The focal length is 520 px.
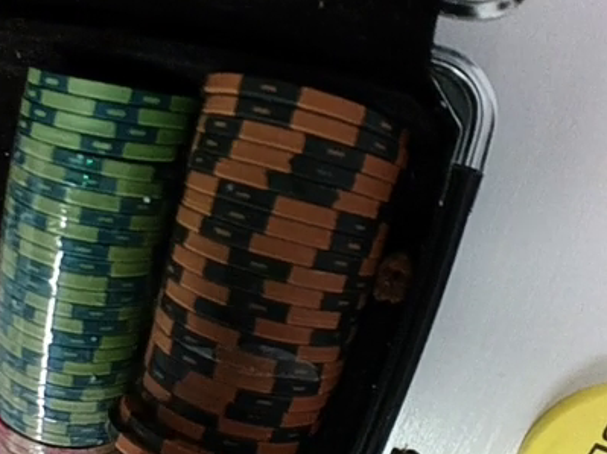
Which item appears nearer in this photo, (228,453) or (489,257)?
(228,453)

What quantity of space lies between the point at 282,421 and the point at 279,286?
0.088 feet

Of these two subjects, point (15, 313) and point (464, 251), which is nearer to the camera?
point (15, 313)

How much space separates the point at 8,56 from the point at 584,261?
0.496ft

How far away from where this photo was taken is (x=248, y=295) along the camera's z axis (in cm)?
8.3

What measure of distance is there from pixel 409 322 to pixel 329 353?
0.015 m

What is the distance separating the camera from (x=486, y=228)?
0.118 m

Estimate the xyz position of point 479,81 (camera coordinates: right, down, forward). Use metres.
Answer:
(0.041, -0.033, 0.113)

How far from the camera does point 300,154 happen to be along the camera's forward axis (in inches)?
3.10

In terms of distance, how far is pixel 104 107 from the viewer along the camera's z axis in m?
0.088

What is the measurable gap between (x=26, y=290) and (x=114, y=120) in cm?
3.9

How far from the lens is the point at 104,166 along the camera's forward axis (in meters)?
0.091

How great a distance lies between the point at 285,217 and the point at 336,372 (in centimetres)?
3.4

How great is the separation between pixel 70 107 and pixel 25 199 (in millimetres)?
21

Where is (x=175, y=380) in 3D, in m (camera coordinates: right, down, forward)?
(-0.023, 0.028, 0.090)

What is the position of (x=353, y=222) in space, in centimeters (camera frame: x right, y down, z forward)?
(0.8, -0.1, 8.4)

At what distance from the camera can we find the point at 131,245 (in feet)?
0.322

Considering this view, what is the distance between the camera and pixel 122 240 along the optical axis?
0.097 meters

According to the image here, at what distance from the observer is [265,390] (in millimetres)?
87

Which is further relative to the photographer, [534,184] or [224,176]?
[534,184]

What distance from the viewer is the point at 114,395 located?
0.106 m
